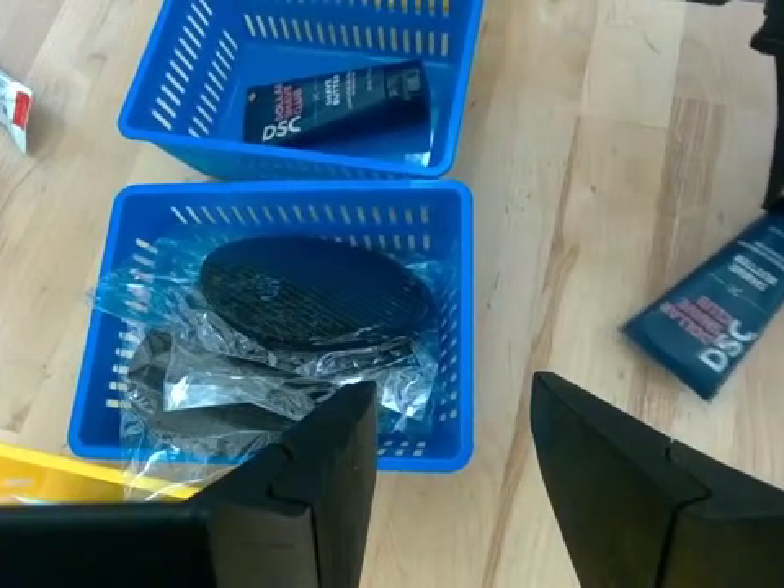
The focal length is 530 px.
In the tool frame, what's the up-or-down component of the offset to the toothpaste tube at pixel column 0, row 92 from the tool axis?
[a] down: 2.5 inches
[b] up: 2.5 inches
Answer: [b] up: 2.5 inches
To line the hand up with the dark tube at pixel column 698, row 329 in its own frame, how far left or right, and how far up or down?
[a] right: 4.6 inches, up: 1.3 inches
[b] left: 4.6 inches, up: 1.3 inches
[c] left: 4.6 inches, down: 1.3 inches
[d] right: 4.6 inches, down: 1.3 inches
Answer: [d] right: 4.6 inches, down: 1.3 inches
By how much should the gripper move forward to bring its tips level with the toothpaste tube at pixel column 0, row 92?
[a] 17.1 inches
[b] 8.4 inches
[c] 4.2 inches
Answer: [b] 8.4 inches
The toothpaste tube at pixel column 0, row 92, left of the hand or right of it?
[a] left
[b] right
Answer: [a] left
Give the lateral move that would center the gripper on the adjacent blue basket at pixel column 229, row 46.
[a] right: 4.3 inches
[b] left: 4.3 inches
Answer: [b] left: 4.3 inches
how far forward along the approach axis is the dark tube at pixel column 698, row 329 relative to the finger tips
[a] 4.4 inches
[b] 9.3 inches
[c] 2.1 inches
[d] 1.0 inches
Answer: [a] 4.4 inches
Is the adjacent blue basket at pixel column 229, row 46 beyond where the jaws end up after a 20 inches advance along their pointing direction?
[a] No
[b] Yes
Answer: [a] No
